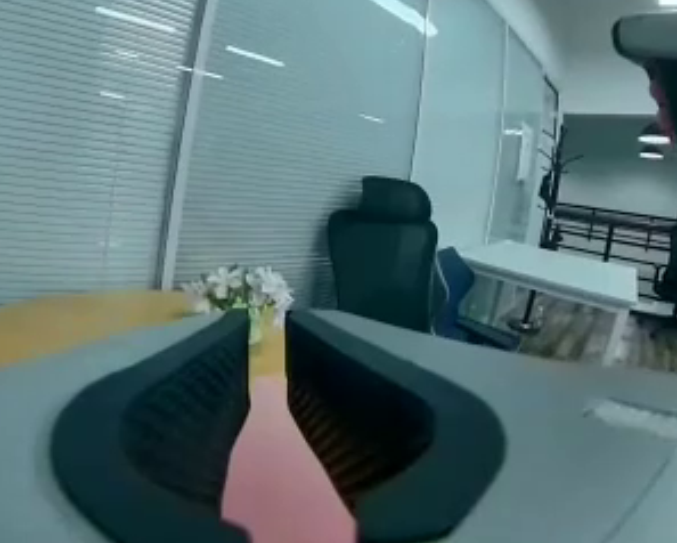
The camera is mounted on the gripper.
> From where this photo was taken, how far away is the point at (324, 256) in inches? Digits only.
55
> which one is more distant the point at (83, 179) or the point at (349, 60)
point at (349, 60)
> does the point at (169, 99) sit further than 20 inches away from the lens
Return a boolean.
true
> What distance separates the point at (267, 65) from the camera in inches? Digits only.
35
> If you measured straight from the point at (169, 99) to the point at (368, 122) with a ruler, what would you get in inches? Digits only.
32
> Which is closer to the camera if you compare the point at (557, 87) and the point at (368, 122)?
point at (368, 122)
